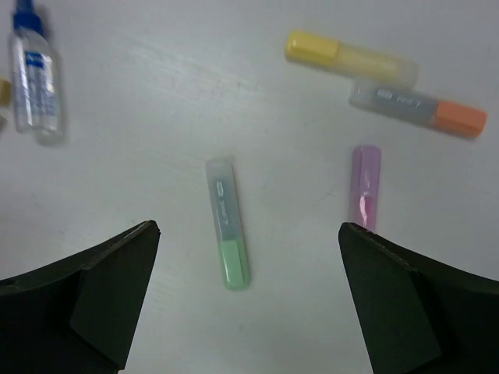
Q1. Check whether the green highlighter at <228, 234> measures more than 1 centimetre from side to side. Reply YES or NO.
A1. YES

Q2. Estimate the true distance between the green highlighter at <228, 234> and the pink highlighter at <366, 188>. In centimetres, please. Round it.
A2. about 13 centimetres

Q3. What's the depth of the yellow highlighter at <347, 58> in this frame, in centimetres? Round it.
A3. about 27 centimetres

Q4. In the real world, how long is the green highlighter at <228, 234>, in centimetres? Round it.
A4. about 12 centimetres

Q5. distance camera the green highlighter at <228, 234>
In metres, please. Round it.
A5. about 0.27 metres

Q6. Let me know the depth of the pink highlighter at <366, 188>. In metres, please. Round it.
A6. about 0.26 metres

